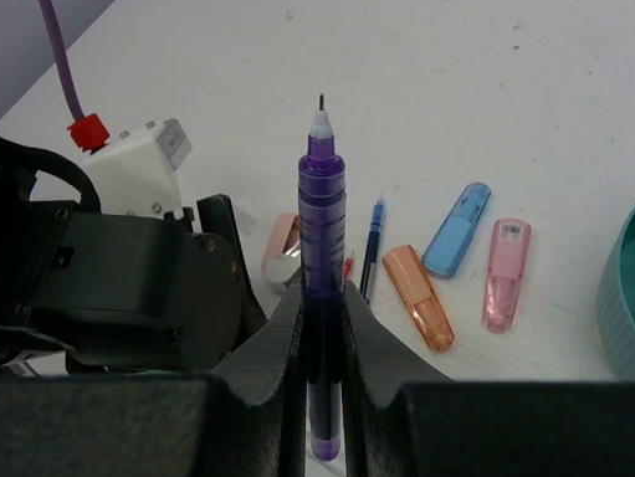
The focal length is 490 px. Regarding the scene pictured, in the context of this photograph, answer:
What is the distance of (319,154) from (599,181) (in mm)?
350

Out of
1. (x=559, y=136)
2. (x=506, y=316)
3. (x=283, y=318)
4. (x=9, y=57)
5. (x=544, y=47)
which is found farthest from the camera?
(x=9, y=57)

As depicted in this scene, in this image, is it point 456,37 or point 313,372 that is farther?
point 456,37

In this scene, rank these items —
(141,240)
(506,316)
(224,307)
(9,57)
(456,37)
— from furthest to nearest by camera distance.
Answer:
(9,57) > (456,37) > (506,316) > (224,307) > (141,240)

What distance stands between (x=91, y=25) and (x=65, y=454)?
79.5 centimetres

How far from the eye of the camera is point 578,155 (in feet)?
1.25

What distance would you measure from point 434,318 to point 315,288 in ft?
0.83

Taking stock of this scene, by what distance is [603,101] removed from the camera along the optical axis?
0.40 m

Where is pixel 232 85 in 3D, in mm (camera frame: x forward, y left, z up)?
(543, 94, 172)

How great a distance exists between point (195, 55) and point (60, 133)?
0.19m

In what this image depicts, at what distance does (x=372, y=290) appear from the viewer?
0.39 meters

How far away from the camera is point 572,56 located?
0.42 m

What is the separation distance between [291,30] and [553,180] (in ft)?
1.11

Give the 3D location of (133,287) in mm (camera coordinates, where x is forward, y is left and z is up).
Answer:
(168, 63, -17)

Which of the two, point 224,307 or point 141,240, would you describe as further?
point 224,307

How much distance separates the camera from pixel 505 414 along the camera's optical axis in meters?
0.03

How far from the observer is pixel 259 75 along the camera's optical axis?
53.8 cm

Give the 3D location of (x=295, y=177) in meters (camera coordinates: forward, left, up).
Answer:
(0.459, 0.021, 0.058)

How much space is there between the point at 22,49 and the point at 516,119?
0.66 metres

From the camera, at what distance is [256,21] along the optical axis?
581 millimetres

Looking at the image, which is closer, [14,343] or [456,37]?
[14,343]

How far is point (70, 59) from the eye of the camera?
2.194ft

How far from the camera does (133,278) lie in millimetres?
170
